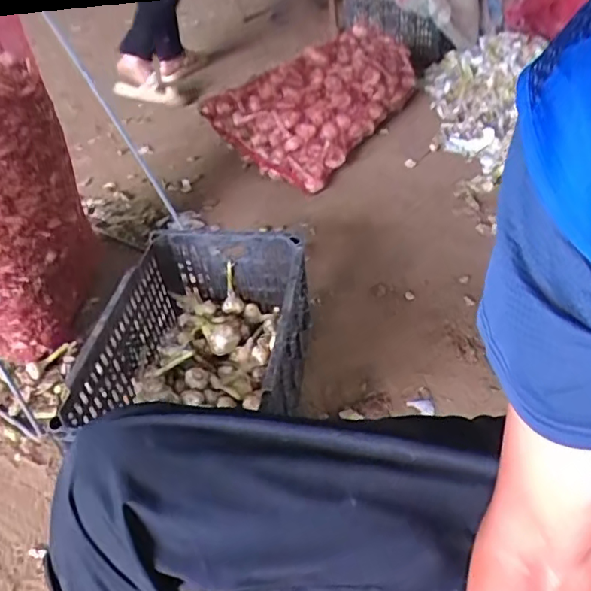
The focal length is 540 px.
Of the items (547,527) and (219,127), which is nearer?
(547,527)

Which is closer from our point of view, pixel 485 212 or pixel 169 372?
pixel 169 372

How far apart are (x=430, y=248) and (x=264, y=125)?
54.8 cm

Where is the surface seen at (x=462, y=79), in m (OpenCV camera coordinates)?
(0.531, -0.687, 1.720)

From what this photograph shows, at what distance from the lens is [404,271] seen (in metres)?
1.195

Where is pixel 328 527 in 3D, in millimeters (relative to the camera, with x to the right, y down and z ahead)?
(24, 171, 399)

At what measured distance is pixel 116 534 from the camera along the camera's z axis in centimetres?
37.8

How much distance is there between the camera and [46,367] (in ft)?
3.442

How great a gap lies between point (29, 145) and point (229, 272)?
0.400 meters

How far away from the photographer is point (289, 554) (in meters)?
0.397

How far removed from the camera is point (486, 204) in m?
1.319

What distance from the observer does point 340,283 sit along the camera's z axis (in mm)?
1166

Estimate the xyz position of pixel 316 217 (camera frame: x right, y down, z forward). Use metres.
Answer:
(0.055, -0.199, 1.381)

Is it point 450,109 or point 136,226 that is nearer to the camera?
point 136,226

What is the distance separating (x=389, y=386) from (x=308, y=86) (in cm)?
89.8

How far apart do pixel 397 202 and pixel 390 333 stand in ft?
1.558

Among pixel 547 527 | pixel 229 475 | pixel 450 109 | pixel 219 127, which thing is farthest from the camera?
pixel 450 109

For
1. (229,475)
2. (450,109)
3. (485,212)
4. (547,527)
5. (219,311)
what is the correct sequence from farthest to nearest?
(450,109), (485,212), (219,311), (229,475), (547,527)

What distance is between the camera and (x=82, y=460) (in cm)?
38.1

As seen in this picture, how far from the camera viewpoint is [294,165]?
1421 millimetres

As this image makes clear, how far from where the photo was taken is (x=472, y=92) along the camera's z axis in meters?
1.667

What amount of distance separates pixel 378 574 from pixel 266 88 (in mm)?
1298

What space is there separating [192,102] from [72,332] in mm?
1342
